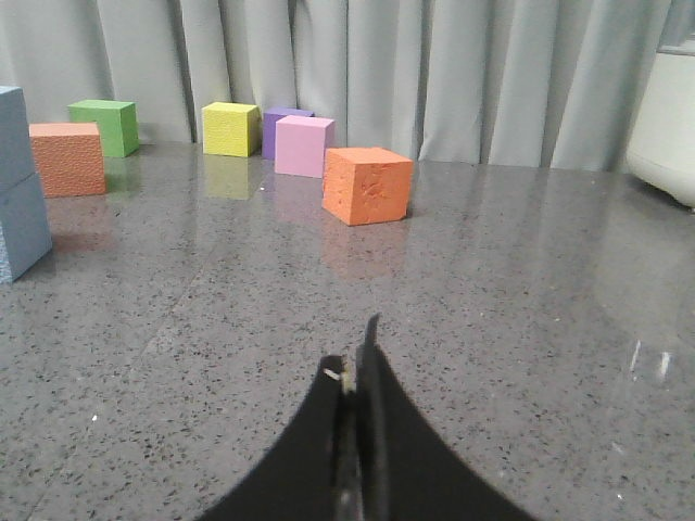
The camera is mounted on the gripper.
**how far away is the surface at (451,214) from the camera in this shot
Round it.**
From the lens, the surface at (451,214) is about 55 centimetres away.

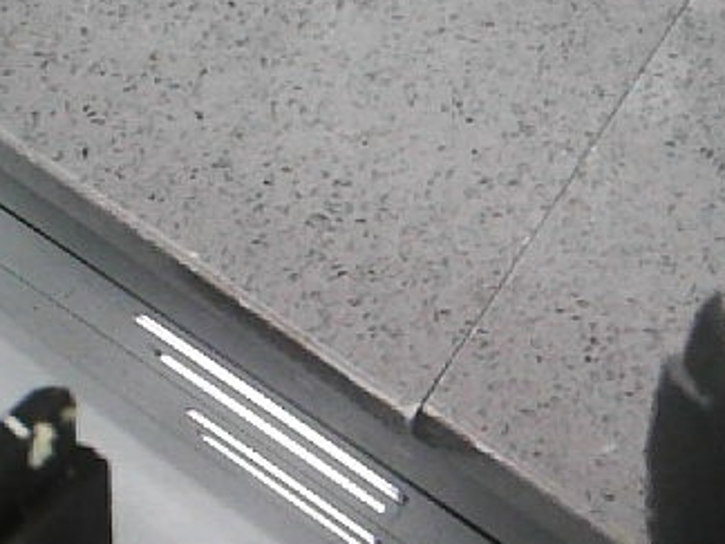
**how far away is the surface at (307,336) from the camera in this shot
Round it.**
From the lens, the surface at (307,336) is about 31 centimetres away.

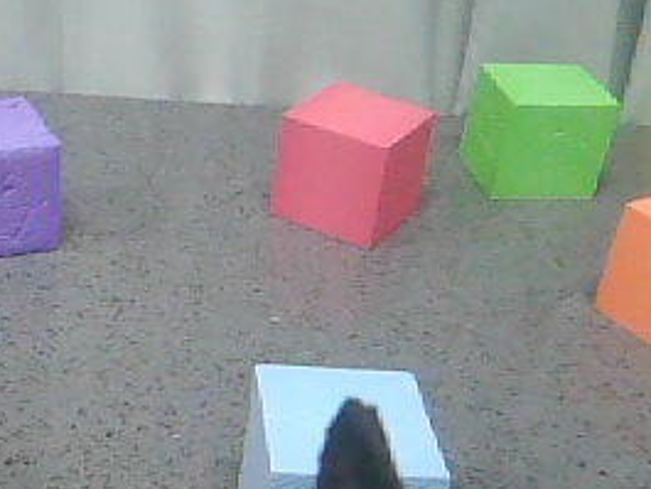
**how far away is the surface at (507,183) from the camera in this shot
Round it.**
From the lens, the surface at (507,183) is about 72 centimetres away.

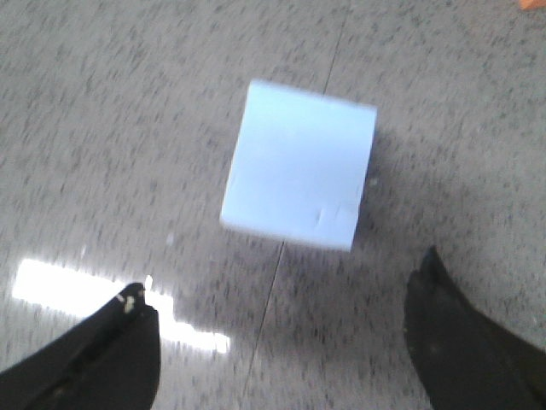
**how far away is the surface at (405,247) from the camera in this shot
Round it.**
From the lens, the surface at (405,247) is about 24 centimetres away.

